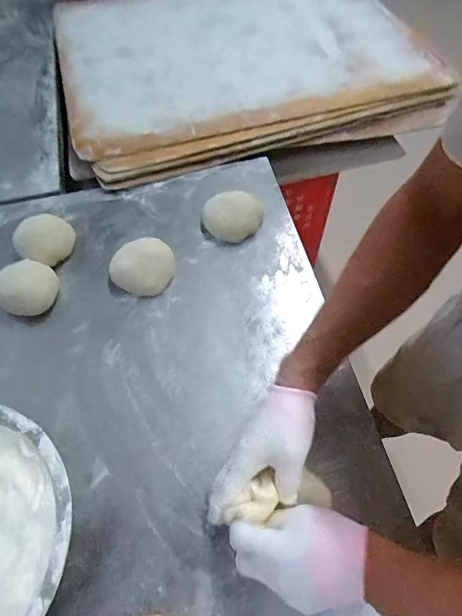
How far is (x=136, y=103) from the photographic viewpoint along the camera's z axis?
0.84 m

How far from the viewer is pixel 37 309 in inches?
24.63

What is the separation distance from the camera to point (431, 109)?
2.767 feet

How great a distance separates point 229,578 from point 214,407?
0.20 m

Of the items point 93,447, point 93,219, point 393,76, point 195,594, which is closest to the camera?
point 195,594

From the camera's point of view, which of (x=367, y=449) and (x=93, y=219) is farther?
(x=93, y=219)

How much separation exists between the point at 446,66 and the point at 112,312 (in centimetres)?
87.8

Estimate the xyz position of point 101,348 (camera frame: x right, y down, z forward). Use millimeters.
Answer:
(-195, 61, 597)

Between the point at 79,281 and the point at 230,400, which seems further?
the point at 79,281

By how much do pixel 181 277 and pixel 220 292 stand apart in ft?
0.23

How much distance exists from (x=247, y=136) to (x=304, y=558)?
0.70 meters

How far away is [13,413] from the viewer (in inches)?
18.34

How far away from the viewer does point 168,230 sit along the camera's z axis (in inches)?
27.75

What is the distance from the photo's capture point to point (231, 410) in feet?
1.77

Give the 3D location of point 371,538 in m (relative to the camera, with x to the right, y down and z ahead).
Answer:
(0.135, 0.222, 0.375)

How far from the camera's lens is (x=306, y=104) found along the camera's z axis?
79.8 centimetres

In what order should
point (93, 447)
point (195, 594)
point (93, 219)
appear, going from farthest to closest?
point (93, 219) → point (93, 447) → point (195, 594)

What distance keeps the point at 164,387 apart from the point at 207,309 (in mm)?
139

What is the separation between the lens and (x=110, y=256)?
689mm

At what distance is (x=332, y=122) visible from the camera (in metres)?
0.81

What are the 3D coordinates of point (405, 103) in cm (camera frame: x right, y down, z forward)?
(35.8, -42.0, 82.5)

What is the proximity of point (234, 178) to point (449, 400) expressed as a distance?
1.784ft
